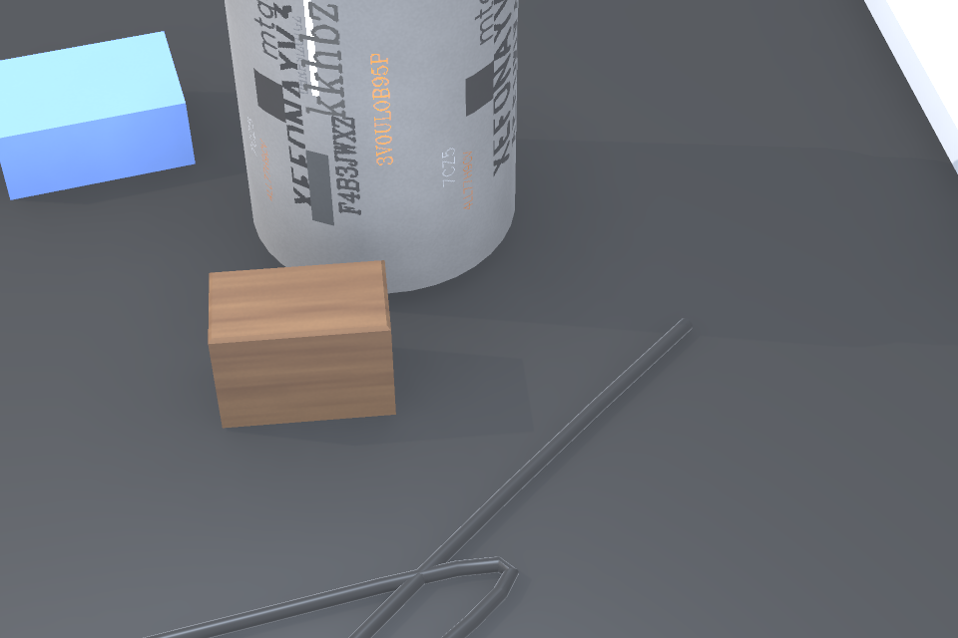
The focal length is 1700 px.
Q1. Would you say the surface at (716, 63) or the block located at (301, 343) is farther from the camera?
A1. The surface at (716, 63).

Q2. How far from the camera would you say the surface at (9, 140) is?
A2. Approximately 17.6 inches.

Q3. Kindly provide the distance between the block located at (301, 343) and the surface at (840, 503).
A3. Approximately 5.0 inches.

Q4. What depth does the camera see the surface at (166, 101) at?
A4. Approximately 18.0 inches.

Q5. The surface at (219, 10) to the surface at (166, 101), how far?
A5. Approximately 3.0 inches.

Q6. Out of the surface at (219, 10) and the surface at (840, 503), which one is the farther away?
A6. The surface at (219, 10).

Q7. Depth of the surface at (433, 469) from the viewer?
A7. Approximately 15.6 inches.

